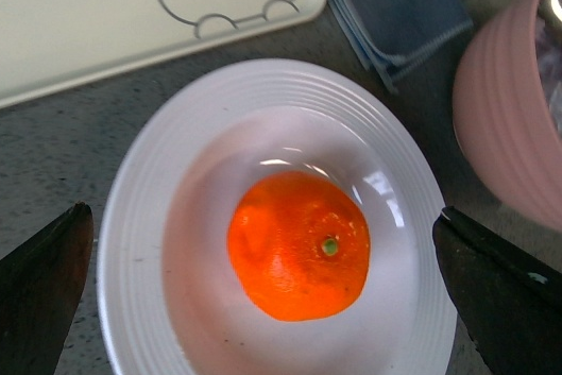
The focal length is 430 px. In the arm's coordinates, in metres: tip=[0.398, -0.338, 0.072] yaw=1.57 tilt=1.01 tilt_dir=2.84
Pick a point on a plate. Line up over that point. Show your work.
Plate: pixel (177, 317)
Going straight down, the gripper lands at: (137, 263)
Error right in the picture ≈ 0.025 m
Error up in the picture ≈ -0.022 m
Picture right, in the arm's axes = (cos(yaw), sin(yaw)) = (cos(1.57), sin(1.57)) = (0.001, 1.000)
Picture up, in the arm's axes = (-sin(yaw), cos(yaw)) = (-1.000, 0.001)
Move = error right × picture right + error up × picture up = 0.025 × (0.001, 1.000) + (-0.022) × (-1.000, 0.001) = (0.022, 0.025) m
Goal = tip + move = (0.398, -0.338) + (0.022, 0.025) = (0.420, -0.313) m
Length of the move = √(0.022² + 0.025²) = 0.033 m
Lined up already (within 0.02 m)? 0.033 ≥ 0.02, so no
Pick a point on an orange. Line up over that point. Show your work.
Orange: pixel (299, 240)
Going straight down, the gripper lands at: (137, 263)
Error right in the picture ≈ 0.068 m
Error up in the picture ≈ 0.012 m
Picture right, in the arm's axes = (cos(yaw), sin(yaw)) = (cos(1.57), sin(1.57)) = (0.001, 1.000)
Picture up, in the arm's axes = (-sin(yaw), cos(yaw)) = (-1.000, 0.001)
Move = error right × picture right + error up × picture up = 0.068 × (0.001, 1.000) + 0.012 × (-1.000, 0.001) = (-0.012, 0.068) m
Goal = tip + move = (0.398, -0.338) + (-0.012, 0.068) = (0.386, -0.270) m
Length of the move = √((-0.012)² + 0.068²) = 0.069 m
Lined up already (within 0.02 m)? 0.069 ≥ 0.02, so no
